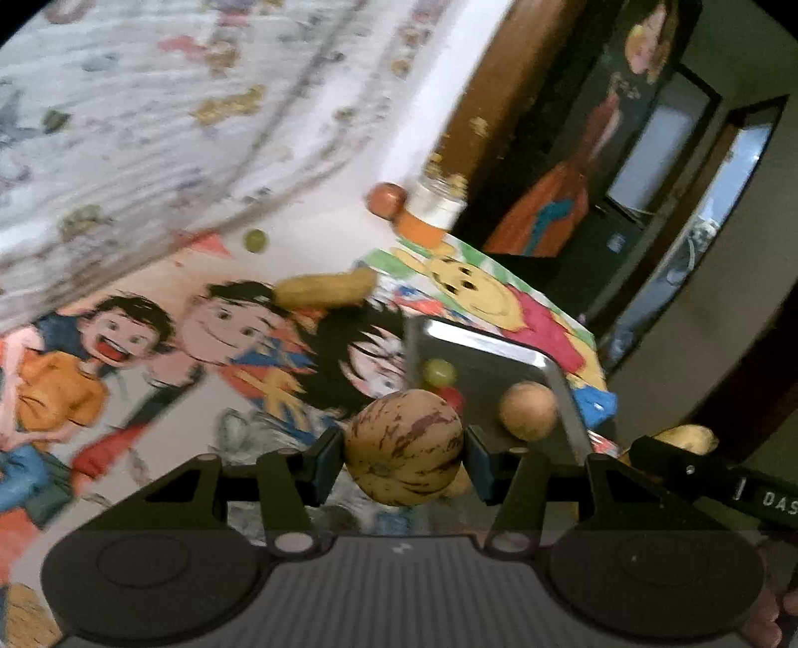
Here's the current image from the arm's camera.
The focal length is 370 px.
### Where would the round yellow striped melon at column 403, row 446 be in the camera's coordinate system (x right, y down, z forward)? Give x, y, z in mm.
0, 34, 123

